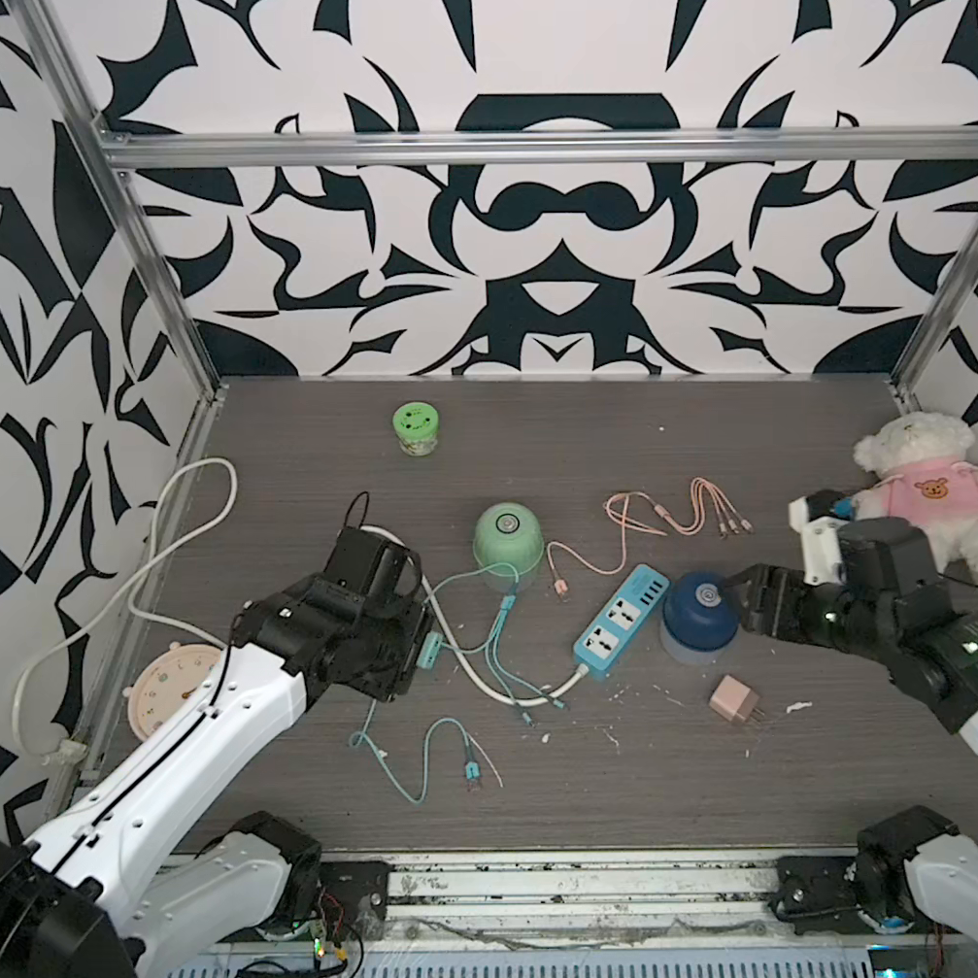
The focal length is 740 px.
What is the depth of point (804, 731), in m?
0.878
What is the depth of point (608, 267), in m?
1.108
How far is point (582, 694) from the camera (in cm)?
89.1
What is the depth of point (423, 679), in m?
0.906
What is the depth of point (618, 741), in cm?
86.0
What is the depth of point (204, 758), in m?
0.474
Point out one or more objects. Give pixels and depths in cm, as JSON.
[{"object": "pink charger plug cube", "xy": [733, 699], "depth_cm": 86.5}, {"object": "green lidded round tin", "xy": [417, 425], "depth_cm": 109.9}]
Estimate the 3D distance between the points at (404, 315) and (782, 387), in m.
0.642
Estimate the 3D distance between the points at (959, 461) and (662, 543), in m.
0.424
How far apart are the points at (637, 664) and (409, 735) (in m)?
0.288
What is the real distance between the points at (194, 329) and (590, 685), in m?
0.820
